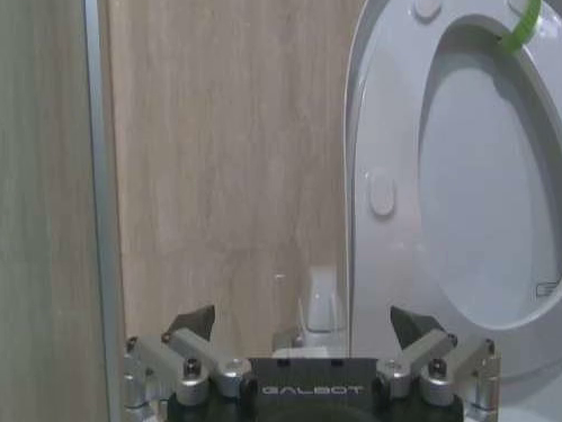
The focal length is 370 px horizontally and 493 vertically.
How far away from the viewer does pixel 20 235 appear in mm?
727

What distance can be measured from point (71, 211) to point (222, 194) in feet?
0.937

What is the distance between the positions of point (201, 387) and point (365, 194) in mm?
315

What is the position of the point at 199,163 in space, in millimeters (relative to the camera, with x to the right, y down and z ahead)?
(-167, -73, 751)

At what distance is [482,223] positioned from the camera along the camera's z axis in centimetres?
50.6

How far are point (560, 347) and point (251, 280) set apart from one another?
0.533 m

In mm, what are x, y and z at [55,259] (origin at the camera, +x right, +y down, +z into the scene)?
(-441, 71, 724)

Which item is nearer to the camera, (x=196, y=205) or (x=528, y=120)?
(x=528, y=120)

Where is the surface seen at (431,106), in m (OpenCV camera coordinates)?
(0.211, -0.110, 0.503)

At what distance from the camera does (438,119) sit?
0.506m

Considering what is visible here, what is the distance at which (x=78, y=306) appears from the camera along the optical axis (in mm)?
718

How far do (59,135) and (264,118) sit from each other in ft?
1.280

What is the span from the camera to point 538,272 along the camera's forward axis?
0.508m

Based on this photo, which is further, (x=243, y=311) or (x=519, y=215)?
(x=243, y=311)

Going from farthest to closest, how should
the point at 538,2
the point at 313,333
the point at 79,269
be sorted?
the point at 79,269 → the point at 313,333 → the point at 538,2

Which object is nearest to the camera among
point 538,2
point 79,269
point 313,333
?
point 538,2

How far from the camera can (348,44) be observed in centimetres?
74.4

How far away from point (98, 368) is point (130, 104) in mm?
405

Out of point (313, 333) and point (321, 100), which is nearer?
point (313, 333)

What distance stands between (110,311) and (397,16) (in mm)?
660

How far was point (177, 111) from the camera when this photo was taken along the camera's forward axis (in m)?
0.745

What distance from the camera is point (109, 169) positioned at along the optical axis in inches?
29.02

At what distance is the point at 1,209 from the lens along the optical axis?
727 millimetres
